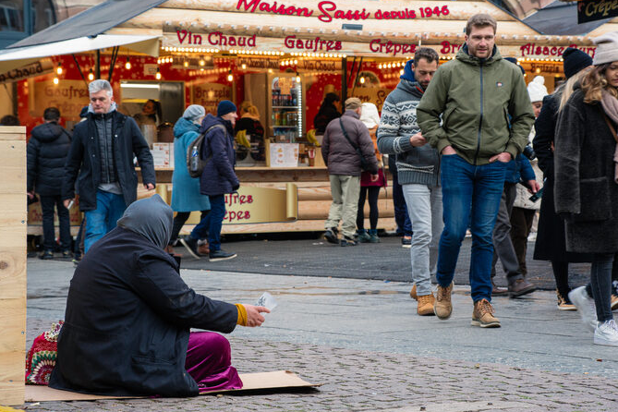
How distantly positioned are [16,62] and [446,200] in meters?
12.0

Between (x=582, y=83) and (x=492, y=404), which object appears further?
(x=582, y=83)

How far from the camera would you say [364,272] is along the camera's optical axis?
17390mm

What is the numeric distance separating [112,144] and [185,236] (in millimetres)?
7573

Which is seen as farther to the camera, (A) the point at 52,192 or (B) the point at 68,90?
(B) the point at 68,90

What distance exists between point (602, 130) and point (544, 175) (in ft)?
7.83

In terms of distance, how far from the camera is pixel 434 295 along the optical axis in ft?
45.2

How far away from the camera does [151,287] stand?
7308 millimetres

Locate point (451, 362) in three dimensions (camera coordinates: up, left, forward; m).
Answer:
(-0.88, -0.80, 9.18)

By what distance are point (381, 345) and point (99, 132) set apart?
6.09m

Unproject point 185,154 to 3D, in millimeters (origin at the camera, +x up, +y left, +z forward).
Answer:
(638, 1540, 20410)

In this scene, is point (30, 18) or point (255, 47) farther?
point (30, 18)

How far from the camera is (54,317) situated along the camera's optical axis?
1270 cm

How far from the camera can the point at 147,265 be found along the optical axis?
23.9 feet

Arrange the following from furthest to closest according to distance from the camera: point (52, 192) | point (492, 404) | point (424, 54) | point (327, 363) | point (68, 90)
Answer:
point (68, 90), point (52, 192), point (424, 54), point (327, 363), point (492, 404)

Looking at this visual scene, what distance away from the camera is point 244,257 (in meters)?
20.8

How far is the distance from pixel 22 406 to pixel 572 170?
13.4ft

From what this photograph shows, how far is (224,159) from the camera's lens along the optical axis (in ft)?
64.4

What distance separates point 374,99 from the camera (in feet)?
102

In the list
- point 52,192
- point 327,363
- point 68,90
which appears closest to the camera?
point 327,363

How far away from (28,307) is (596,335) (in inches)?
220

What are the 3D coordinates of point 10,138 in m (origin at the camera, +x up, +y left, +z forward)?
(0.31, 1.34, 7.39)

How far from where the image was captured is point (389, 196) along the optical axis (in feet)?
83.8
